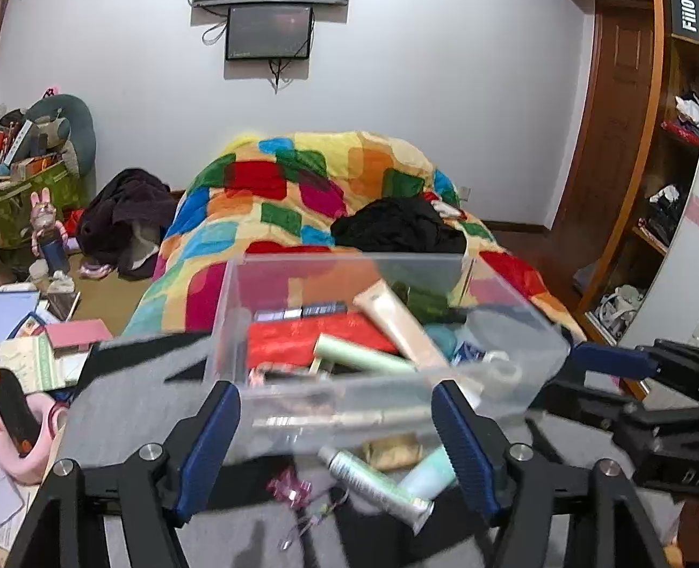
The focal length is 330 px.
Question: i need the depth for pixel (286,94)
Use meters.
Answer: 1.44 metres

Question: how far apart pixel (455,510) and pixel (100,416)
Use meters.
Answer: 0.27 metres

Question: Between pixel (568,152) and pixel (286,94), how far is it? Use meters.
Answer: 1.97 metres

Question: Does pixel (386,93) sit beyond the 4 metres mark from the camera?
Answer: No

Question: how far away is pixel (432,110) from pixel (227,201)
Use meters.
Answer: 1.43 metres

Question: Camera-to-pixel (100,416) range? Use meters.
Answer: 0.19 metres

